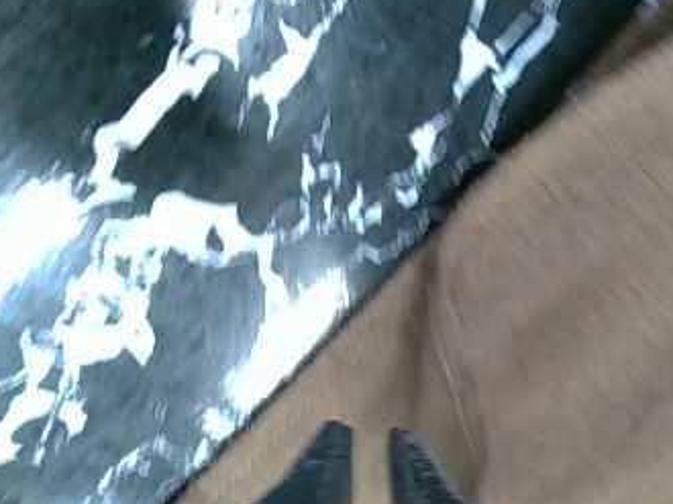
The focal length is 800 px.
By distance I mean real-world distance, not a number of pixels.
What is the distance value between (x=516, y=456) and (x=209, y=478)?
3.81 inches

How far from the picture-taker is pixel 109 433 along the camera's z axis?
19.8 cm

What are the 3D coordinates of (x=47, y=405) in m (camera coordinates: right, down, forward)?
(-0.068, 0.036, 0.189)

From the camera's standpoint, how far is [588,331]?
8.94 inches

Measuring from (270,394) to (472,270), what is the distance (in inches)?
2.43

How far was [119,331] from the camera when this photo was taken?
18.5 centimetres

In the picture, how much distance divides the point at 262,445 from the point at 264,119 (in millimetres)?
91

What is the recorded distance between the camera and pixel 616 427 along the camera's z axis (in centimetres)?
24.7

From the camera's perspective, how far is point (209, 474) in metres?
0.21

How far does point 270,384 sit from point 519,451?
0.09 meters

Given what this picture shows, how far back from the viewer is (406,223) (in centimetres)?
19.4

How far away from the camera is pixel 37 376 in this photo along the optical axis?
0.18 m

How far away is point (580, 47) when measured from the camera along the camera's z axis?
185 mm

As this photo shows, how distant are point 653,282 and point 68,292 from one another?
6.16 inches

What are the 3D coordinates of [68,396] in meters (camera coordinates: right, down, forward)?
(-0.064, 0.035, 0.190)

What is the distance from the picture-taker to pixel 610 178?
203 mm

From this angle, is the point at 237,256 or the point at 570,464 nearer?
the point at 237,256

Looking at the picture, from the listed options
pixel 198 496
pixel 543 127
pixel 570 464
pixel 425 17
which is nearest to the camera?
pixel 425 17

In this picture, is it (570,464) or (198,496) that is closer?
(198,496)

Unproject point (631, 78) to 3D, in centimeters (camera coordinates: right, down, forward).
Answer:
(7.0, -4.1, 19.0)

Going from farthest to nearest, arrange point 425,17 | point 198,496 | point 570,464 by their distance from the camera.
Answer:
point 570,464 → point 198,496 → point 425,17

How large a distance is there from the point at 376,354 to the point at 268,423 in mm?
35

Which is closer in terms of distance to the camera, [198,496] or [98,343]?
[98,343]
